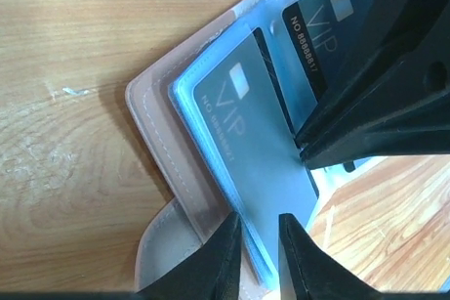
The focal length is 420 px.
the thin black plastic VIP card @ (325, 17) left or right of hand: Right.
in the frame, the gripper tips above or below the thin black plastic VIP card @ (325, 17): Below.
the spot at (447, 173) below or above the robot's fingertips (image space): Above.
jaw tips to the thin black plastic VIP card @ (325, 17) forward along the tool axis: 8cm.
